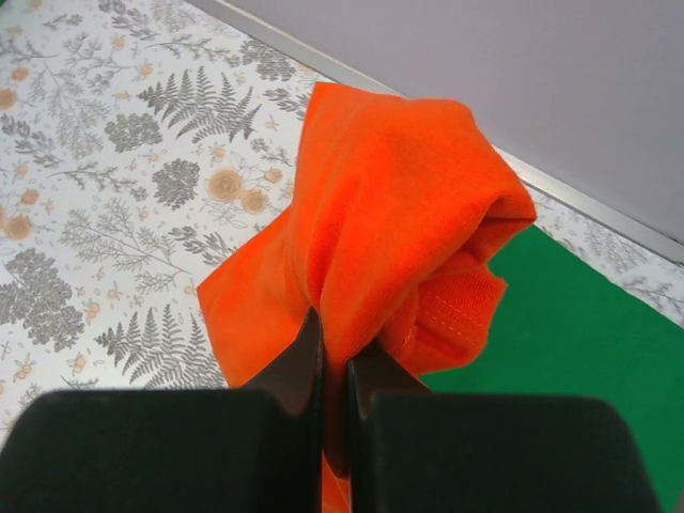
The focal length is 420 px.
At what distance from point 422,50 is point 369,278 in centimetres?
41.8

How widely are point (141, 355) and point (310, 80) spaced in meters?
0.374

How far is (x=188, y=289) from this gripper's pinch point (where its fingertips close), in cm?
35.9

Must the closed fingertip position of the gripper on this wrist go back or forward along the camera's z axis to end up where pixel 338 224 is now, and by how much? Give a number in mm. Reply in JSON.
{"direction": "back", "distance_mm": 39}

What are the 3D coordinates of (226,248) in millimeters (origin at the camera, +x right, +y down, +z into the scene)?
(-131, -14, 474)

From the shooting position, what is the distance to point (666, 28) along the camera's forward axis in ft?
0.946

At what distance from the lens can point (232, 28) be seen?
21.02 inches

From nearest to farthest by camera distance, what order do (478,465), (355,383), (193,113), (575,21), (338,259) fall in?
(478,465), (355,383), (338,259), (575,21), (193,113)

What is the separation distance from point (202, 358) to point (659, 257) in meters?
0.515

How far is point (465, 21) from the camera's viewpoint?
37.8cm

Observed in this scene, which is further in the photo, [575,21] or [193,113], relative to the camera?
[193,113]

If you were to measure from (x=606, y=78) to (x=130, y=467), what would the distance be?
0.430 metres

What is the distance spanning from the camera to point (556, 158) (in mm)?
469

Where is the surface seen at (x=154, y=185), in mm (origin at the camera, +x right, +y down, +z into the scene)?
(-222, -89, 493)

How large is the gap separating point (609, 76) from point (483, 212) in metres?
0.345

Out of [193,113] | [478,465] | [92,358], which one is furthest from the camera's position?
[193,113]

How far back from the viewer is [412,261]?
9.3 cm

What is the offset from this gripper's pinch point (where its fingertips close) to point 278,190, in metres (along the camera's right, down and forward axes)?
(-0.072, -0.100, 0.335)

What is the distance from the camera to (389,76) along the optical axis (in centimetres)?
50.6

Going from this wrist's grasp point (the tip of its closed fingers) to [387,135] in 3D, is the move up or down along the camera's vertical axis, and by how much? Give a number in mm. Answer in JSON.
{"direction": "up", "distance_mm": 53}

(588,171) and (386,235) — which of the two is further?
(588,171)

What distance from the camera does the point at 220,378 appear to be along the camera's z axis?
1.456 feet

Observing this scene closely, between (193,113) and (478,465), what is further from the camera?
(193,113)

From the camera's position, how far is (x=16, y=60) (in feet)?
1.768

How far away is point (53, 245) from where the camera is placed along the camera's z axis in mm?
483

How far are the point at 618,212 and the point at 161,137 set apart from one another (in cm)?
54.8

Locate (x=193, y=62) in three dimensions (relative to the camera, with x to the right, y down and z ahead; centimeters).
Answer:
(-18.7, -25.1, 52.6)
